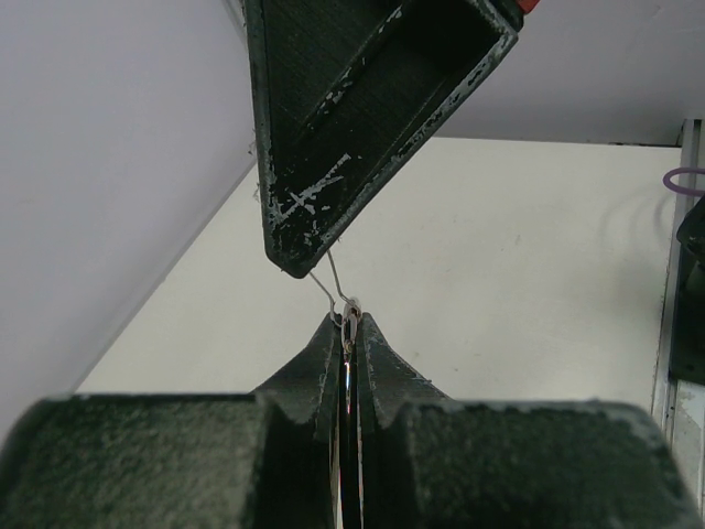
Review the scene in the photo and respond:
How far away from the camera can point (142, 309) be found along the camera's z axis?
27.90 inches

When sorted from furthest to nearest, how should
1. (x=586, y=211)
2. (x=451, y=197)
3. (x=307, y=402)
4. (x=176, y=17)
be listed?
(x=176, y=17), (x=451, y=197), (x=586, y=211), (x=307, y=402)

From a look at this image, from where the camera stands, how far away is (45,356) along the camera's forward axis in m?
0.62

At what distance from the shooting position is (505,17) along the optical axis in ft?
0.32

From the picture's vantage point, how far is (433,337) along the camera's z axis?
1.704 ft

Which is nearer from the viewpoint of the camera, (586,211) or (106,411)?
(106,411)

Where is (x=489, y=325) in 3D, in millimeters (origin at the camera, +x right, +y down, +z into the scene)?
(161, 67, 508)

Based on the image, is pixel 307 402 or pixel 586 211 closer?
pixel 307 402

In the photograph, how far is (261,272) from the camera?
0.67 metres

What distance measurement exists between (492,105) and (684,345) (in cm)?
46.9

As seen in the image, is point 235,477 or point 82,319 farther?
point 82,319

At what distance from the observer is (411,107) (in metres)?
0.11

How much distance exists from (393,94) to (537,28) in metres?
0.62

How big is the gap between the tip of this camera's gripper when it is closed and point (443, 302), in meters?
0.41

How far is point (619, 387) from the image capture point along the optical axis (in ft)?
1.40

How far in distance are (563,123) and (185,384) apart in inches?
27.54

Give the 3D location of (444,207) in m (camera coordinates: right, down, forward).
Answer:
(0.136, -0.091, 0.644)

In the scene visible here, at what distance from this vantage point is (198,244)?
76.8 cm

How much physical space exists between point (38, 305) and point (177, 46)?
463mm

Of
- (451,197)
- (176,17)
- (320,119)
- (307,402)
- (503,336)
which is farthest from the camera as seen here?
(176,17)

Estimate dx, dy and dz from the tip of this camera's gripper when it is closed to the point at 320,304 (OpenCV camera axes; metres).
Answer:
(-0.046, 0.032, 0.452)

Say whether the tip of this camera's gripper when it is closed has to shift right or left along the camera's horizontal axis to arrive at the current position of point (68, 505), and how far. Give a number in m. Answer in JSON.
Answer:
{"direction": "left", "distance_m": 0.020}

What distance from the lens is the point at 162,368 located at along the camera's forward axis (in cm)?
61.7

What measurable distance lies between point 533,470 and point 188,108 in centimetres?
83.7

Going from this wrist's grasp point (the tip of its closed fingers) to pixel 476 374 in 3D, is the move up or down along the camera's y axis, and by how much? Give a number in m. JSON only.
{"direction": "down", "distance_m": 0.099}

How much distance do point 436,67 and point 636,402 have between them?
0.44 meters

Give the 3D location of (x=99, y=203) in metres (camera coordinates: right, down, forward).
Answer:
(-0.385, -0.100, 0.650)
